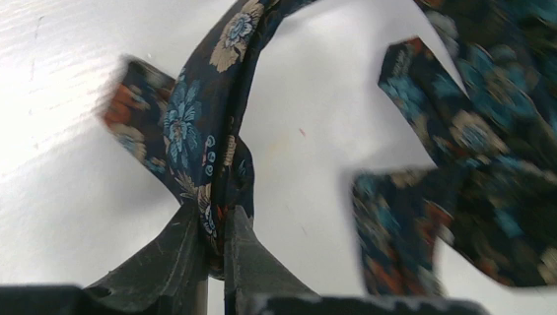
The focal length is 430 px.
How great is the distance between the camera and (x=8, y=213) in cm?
21.1

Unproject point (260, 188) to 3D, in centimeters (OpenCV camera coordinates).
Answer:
(-1.1, 1.9, 26.4)

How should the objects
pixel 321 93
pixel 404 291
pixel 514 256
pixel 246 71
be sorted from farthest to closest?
pixel 321 93 > pixel 404 291 > pixel 514 256 > pixel 246 71

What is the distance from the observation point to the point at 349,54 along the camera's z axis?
0.281m

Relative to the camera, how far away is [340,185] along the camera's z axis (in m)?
0.285

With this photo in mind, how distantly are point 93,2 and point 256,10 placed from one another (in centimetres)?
14.3

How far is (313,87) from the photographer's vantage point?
27.3 cm

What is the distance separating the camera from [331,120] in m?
0.279

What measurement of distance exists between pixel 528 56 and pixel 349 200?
0.136 meters

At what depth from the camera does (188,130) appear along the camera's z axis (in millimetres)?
129

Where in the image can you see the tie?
[202,120]

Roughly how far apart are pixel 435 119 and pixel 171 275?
0.190 metres

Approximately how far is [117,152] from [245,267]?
0.167m

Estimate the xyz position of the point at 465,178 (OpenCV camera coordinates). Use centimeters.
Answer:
(8.7, 1.0, 21.0)

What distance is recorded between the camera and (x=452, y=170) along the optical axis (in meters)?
0.213

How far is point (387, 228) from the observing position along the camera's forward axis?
253 mm

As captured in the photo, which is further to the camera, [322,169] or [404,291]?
[322,169]

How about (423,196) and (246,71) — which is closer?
(246,71)
